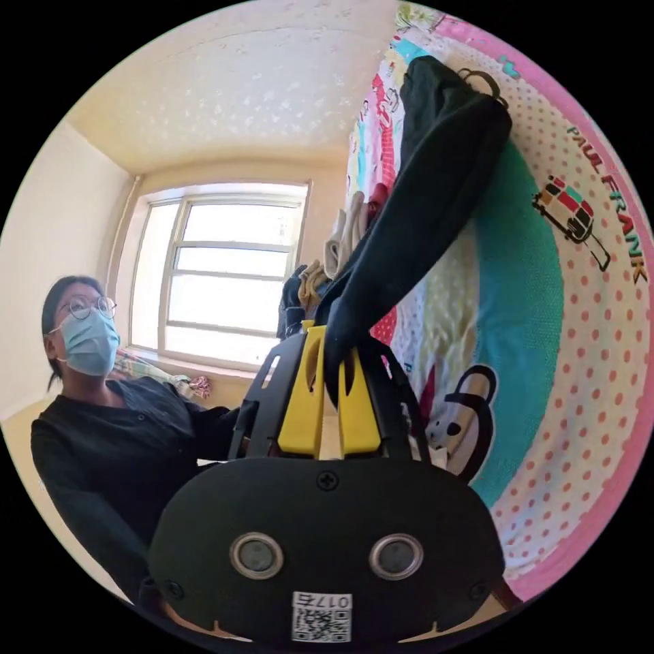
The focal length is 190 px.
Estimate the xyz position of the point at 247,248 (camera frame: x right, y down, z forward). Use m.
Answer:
(-0.819, -0.877, 1.752)

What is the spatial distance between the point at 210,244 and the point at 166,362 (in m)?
1.348

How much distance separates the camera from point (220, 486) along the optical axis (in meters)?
0.040

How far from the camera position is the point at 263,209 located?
1.744 meters

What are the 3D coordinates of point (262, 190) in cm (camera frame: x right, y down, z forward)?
(-67.1, -149.6, 158.5)

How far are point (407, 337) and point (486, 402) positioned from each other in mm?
215

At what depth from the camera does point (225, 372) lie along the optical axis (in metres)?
1.668

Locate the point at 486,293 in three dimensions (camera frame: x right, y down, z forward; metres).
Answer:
(0.207, -0.052, 0.192)

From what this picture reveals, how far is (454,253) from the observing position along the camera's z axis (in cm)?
24.6

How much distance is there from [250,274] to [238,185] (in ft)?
3.209

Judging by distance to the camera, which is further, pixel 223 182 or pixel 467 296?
pixel 223 182

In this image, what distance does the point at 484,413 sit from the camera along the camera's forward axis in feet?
0.559

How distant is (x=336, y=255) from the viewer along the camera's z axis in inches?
20.46

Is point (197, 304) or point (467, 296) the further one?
point (197, 304)

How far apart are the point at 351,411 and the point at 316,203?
1.943 meters

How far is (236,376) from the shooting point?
1.649 metres

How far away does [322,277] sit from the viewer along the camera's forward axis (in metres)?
0.794

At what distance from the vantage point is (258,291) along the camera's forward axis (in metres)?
1.818

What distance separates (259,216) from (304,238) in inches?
26.24

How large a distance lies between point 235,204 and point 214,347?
1.598 meters
